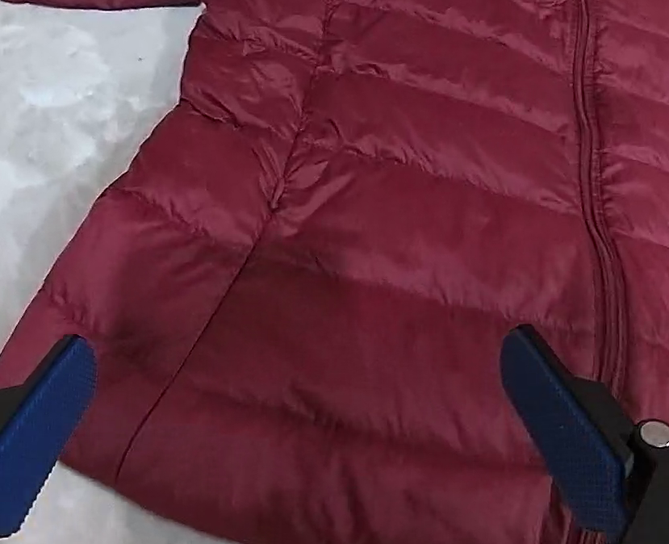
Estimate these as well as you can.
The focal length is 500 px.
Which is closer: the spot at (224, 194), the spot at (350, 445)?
The spot at (350, 445).
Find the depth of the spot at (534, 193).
~9.6 inches.
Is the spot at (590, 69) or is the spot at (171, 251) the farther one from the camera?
The spot at (590, 69).
